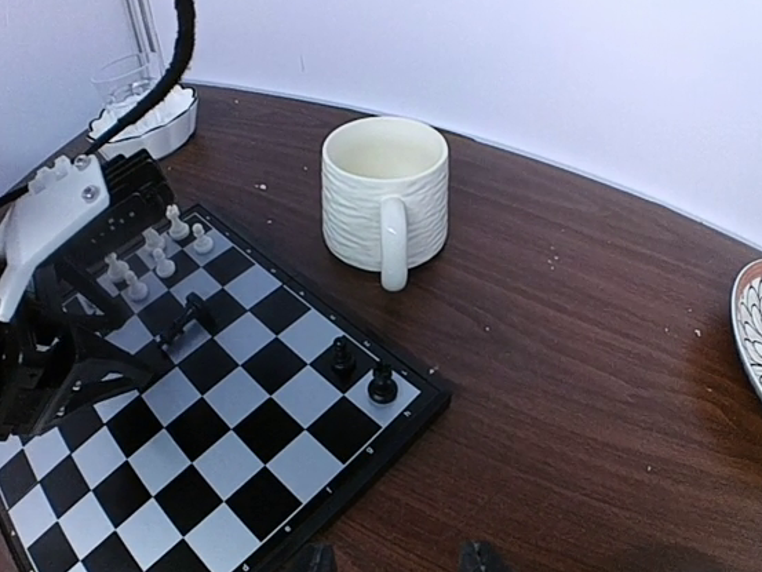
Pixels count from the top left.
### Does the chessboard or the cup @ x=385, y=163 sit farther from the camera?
the cup

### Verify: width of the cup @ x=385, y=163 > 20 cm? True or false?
false

